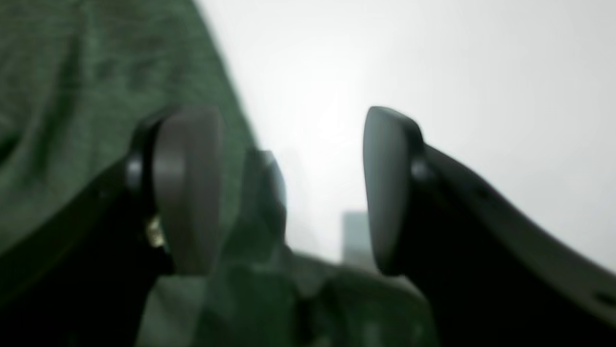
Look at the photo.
[INFO] the point at (154, 12) camera range: 193 mm.
[INFO] the point at (588, 42) depth from viewpoint: 168 mm.
[INFO] the point at (85, 141) z distance from camera: 175 mm.
[INFO] depth to the point at (609, 224): 168 mm.
[INFO] dist the point at (609, 224) to the point at (85, 141): 227 mm.
